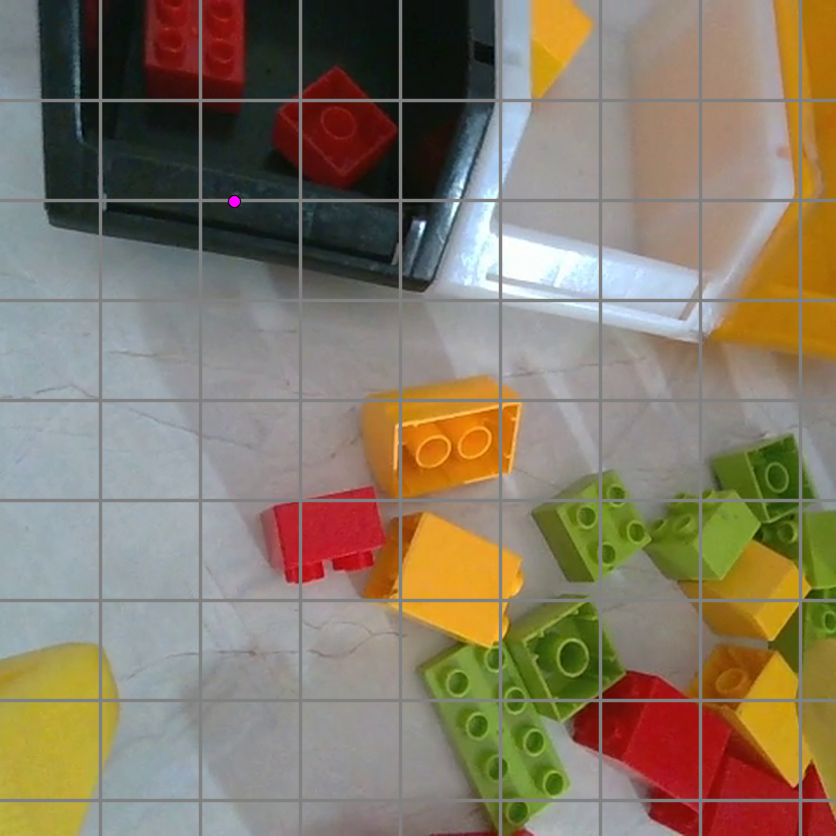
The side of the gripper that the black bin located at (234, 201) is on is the left.
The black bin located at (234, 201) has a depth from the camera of 21cm.
